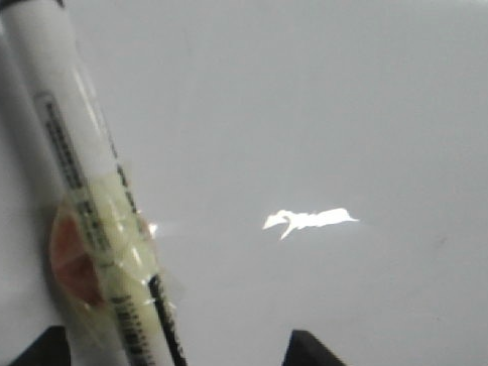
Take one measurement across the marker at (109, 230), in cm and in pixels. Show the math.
Real span ≈ 1.7 cm
Edges: (83, 240), (139, 219)
Span in the image = √((139 - 83)² + (240 - 219)²) = 60 px
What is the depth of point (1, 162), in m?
0.133
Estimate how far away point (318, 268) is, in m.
0.174
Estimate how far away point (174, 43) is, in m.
0.146
